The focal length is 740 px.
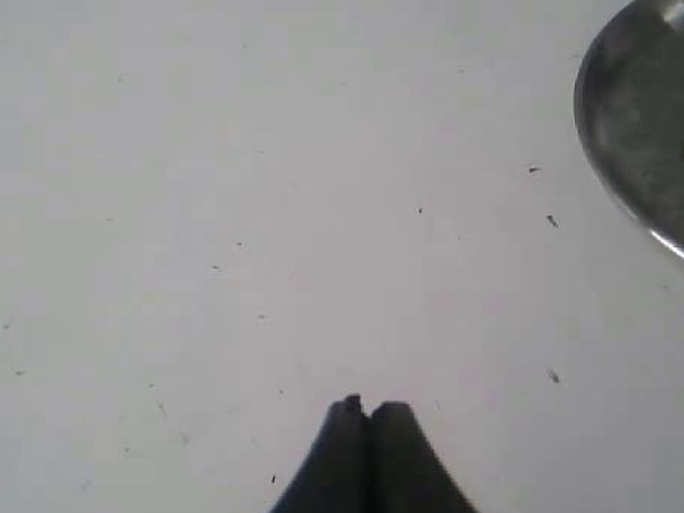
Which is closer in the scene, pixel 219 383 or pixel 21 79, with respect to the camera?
pixel 219 383

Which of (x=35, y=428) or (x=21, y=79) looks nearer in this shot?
(x=35, y=428)

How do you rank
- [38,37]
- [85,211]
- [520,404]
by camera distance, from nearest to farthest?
[520,404], [85,211], [38,37]

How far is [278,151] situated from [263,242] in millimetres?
64

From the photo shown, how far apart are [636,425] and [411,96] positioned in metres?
0.206

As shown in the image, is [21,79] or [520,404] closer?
[520,404]

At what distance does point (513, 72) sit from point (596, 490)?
230mm

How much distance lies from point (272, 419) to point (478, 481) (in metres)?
0.071

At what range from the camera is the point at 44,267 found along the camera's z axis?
325 mm

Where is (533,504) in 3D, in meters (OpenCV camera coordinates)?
(0.056, 0.073, 0.219)

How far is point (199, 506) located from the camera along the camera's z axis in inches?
9.25

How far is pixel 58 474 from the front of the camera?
251 millimetres

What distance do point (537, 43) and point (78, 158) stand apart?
24.5 cm

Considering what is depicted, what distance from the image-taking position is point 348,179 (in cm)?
33.8

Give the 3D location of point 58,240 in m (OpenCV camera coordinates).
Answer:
(-0.126, -0.007, 0.337)

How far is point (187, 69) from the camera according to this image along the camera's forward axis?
0.431 m

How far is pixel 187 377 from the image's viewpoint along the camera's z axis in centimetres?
27.2

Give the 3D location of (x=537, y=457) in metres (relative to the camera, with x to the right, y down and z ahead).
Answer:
(0.060, 0.062, 0.229)

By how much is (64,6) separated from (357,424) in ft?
1.614

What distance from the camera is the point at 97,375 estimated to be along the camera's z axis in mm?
278

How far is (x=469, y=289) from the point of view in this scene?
0.281 metres

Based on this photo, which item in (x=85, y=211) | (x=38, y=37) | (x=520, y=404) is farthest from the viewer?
(x=38, y=37)

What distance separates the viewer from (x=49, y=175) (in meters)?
0.375
